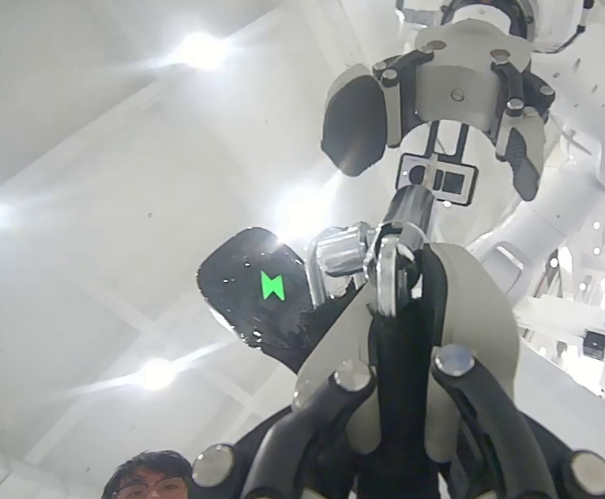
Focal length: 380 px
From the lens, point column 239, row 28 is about 3.687 metres away.
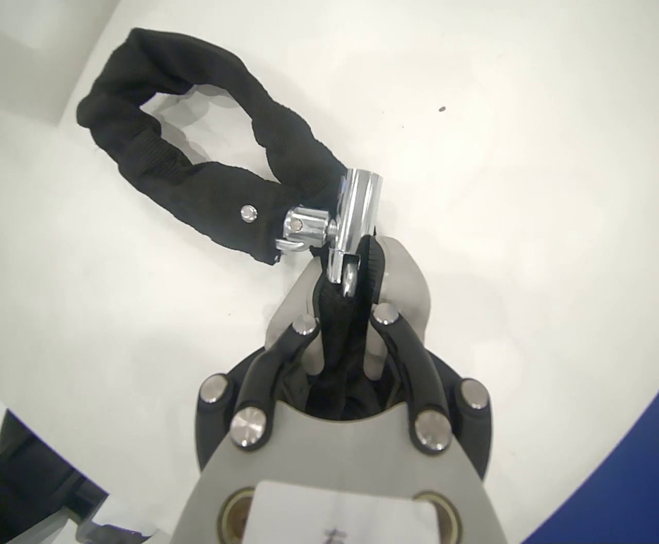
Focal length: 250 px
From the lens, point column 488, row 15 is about 0.110 metres away.
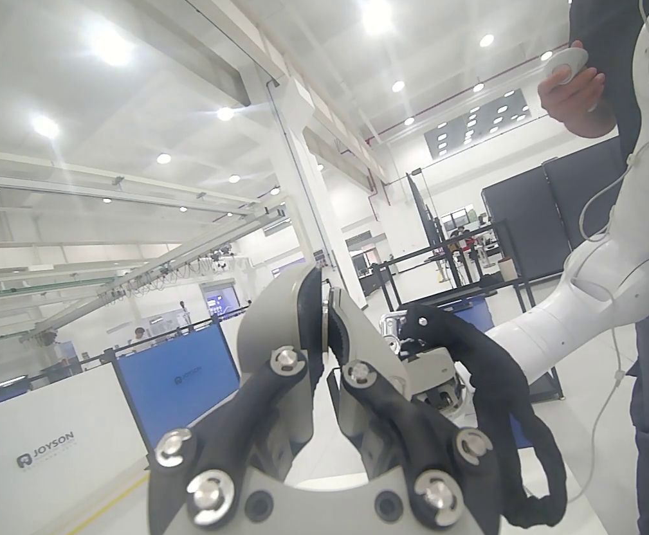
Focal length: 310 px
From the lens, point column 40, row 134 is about 4.122 metres away.
